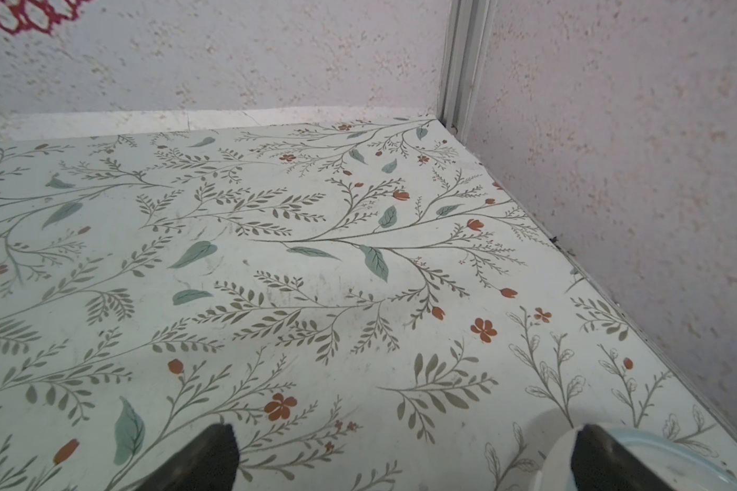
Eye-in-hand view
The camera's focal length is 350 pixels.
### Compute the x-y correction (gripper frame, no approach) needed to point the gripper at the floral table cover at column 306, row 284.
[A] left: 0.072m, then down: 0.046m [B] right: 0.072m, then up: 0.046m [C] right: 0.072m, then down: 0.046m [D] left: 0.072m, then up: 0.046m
[A] left: 0.072m, then down: 0.046m

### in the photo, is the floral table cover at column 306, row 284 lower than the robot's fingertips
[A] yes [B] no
[B] no

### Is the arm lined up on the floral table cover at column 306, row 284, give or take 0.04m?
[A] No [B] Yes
[A] No

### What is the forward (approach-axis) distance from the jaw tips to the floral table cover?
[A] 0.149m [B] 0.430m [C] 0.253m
[A] 0.149m

